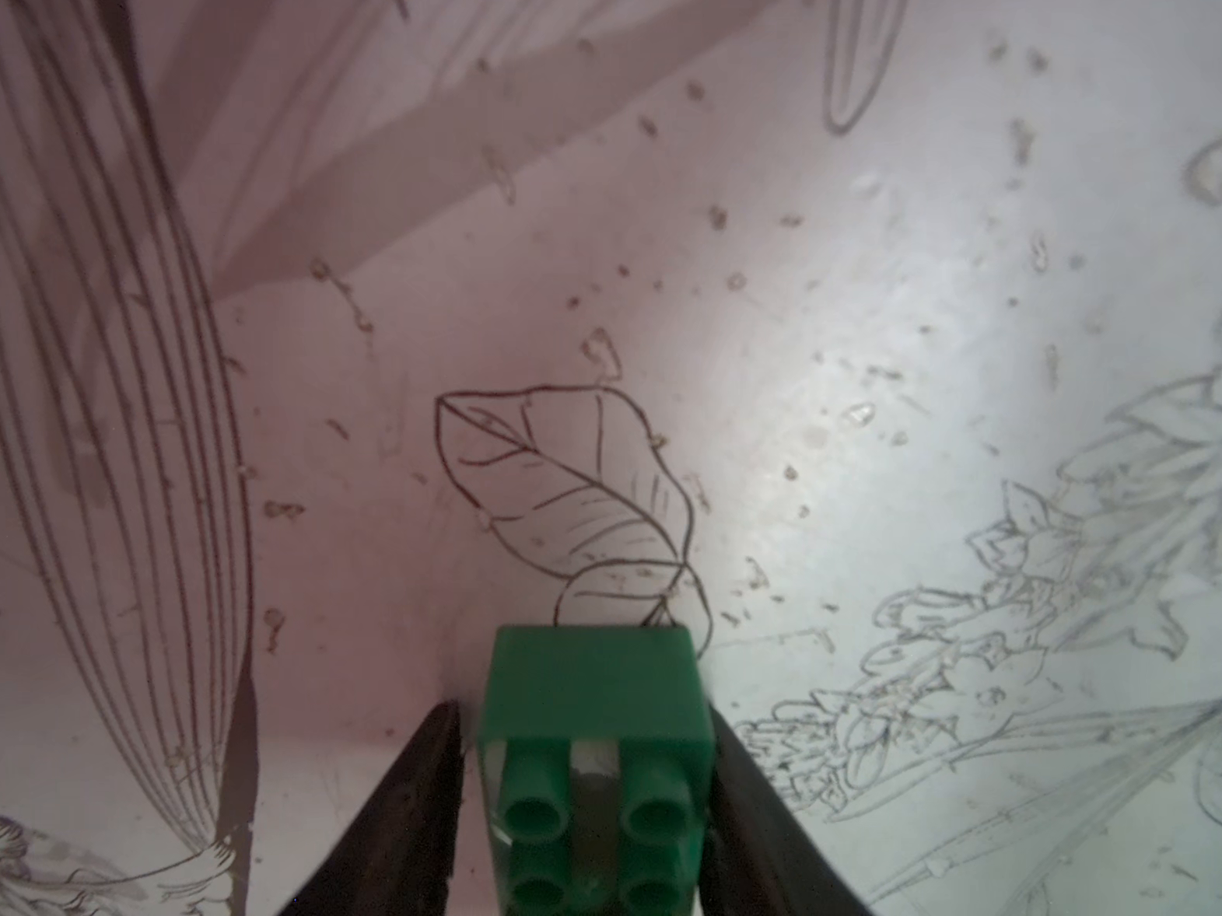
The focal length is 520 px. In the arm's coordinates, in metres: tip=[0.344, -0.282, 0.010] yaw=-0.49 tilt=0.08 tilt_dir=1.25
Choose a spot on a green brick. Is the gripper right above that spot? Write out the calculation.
Green brick: at (596, 684)
Spot straight below the gripper: (579, 735)
Error right in the image ≈ 0.003 m
Error up in the image ≈ 0.022 m
Image right, in the arm's axes = (cos(yaw), sin(yaw)) = (cos(-0.49), sin(-0.49)) = (0.882, -0.471)
Image up, in the arm's axes = (-sin(yaw), cos(yaw)) = (0.471, 0.882)
Move = error right × image right + error up × image up = 0.003 × (0.882, -0.471) + 0.022 × (0.471, 0.882) = (0.013, 0.018) m
New position = tip + move = (0.344, -0.282) + (0.013, 0.018) = (0.357, -0.264) m
Length of the move = √(0.013² + 0.018²) = 0.022 m
Lined up (within 0.02 m)? 0.022 ≥ 0.02, so no
